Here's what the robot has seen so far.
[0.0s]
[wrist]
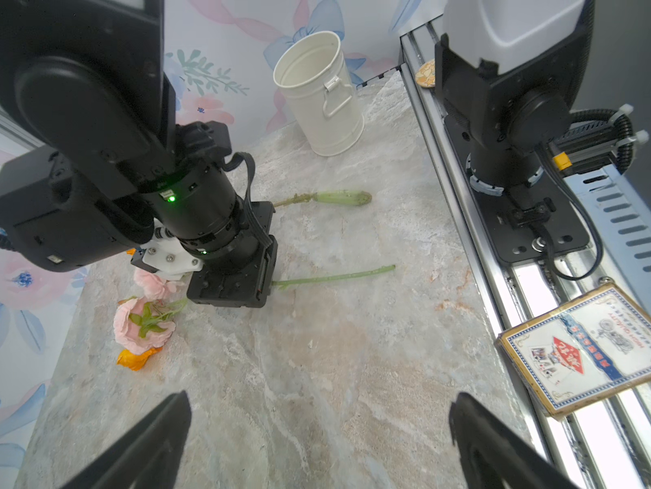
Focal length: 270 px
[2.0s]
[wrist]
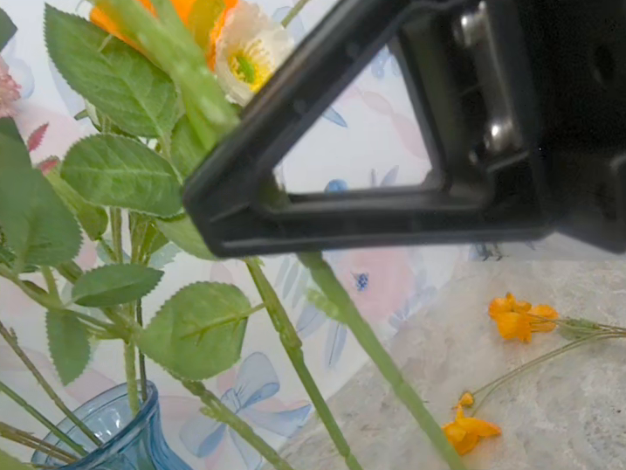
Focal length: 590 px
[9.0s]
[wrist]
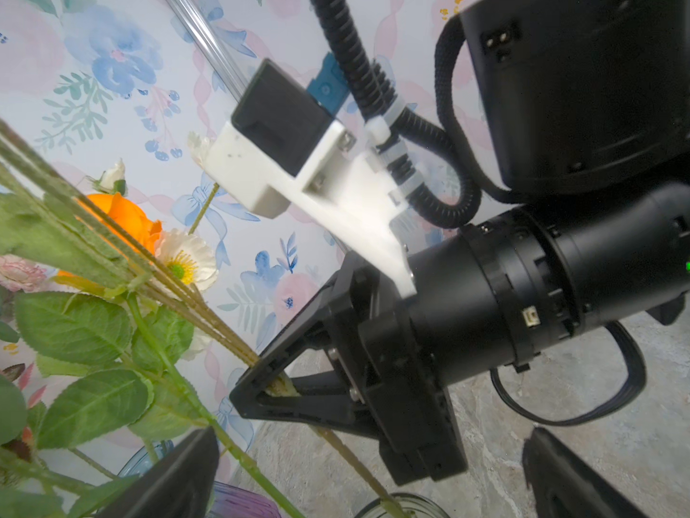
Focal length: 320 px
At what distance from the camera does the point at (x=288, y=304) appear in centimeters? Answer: 81.8
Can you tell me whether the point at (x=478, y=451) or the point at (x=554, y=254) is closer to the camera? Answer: point at (x=554, y=254)
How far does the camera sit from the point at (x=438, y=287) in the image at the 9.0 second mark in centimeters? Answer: 12.4
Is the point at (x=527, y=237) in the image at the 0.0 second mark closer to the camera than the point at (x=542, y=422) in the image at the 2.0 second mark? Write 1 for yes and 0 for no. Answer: 1
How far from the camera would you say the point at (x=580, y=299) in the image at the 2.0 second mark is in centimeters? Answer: 70.4
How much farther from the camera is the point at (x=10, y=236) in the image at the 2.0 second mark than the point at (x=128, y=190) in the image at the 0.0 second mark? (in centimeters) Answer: 6.7
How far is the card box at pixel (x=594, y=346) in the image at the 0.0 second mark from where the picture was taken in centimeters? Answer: 20.2
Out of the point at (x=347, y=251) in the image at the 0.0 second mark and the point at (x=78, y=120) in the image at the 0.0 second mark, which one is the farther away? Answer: point at (x=347, y=251) in the image at the 0.0 second mark
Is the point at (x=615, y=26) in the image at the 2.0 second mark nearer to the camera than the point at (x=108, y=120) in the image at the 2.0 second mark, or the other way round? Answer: point at (x=615, y=26) in the image at the 2.0 second mark
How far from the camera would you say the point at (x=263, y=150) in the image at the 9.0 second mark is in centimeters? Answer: 11.7
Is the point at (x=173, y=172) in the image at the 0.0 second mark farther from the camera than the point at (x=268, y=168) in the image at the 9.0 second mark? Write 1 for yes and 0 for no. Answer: 1
